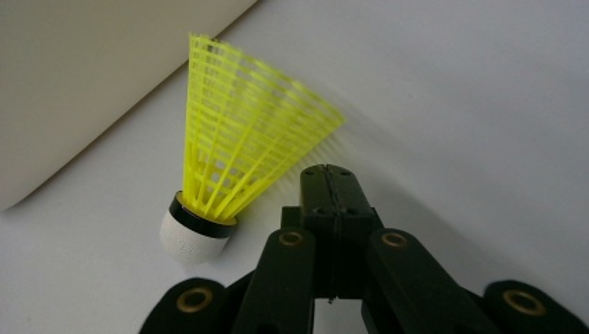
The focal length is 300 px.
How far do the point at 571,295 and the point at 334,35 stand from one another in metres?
0.145

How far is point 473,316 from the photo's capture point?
0.048 meters

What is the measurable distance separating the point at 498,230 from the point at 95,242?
0.182 meters

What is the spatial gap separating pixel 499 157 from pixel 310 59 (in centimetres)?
10.0

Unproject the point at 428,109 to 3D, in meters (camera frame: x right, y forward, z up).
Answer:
(0.058, 0.129, 0.025)

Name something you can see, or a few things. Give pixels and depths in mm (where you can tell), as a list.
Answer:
- skirt [235, 153]
- bin wall [84, 77]: 147 mm

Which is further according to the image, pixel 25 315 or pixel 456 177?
pixel 25 315

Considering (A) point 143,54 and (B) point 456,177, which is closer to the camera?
(B) point 456,177

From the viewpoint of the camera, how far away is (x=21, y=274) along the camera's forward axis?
0.162 meters

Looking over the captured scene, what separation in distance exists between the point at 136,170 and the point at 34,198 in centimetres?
7.6

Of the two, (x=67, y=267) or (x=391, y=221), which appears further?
(x=67, y=267)

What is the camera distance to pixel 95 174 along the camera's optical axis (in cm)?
17.6

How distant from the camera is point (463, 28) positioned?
141mm

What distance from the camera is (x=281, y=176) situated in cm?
13.0

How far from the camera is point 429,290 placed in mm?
53

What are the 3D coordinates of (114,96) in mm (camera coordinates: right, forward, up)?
(-97, 163, 38)

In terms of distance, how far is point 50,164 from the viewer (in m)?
0.167

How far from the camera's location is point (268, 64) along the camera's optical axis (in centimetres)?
16.9
